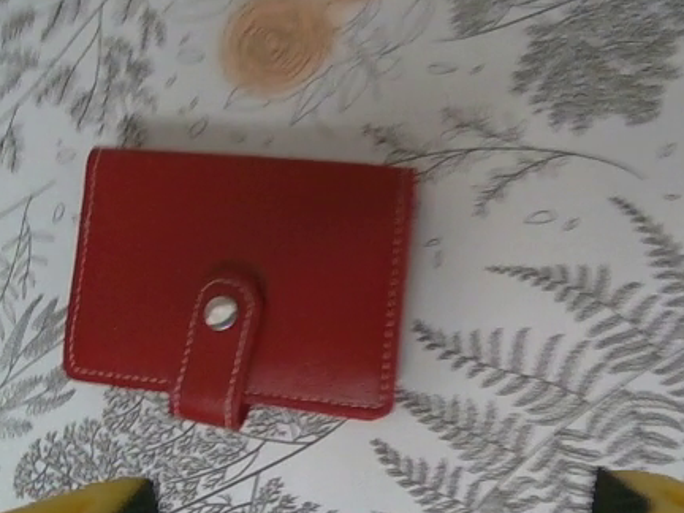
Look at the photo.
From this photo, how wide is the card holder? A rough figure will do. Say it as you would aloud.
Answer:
one hundred two millimetres
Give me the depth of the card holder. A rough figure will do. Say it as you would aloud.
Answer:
one hundred eighty millimetres
